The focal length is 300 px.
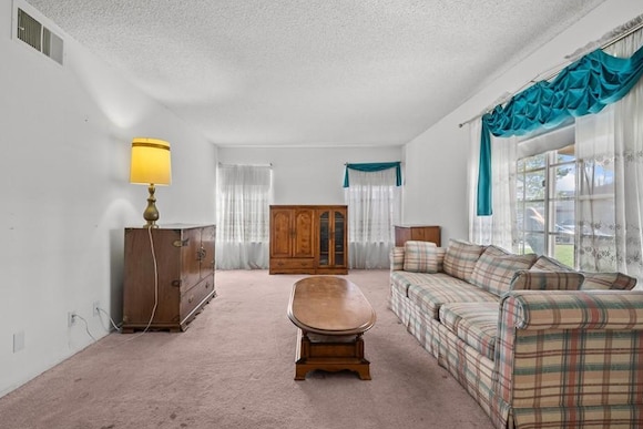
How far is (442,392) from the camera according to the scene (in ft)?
5.80

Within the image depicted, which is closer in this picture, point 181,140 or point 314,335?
point 314,335

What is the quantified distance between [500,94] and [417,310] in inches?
87.1

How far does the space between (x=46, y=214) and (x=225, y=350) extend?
1578 mm

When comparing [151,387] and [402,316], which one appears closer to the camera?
[151,387]

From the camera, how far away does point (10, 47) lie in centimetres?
172

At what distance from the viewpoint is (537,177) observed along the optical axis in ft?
8.97

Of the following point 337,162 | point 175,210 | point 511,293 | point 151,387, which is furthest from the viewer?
point 337,162

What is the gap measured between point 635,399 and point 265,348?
6.94ft

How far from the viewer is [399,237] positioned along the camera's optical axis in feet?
15.6

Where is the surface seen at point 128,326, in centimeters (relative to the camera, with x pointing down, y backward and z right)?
(100, -256, -172)

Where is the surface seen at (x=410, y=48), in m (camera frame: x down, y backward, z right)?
(-1.31, -2.39, 0.70)

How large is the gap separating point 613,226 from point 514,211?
2.95 ft

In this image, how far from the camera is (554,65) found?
2325mm

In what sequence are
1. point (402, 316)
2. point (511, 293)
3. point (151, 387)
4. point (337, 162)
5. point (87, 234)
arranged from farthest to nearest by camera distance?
point (337, 162) > point (402, 316) > point (87, 234) > point (151, 387) > point (511, 293)

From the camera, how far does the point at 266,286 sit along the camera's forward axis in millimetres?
4326

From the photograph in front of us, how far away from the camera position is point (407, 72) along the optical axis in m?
2.80

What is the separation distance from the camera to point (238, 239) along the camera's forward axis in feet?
18.5

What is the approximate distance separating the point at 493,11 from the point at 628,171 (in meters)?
1.27

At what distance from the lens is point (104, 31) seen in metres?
2.13

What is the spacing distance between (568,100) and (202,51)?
2.69 meters

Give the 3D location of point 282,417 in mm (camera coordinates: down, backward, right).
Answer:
(1048, -1515, -207)

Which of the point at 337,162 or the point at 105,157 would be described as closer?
the point at 105,157
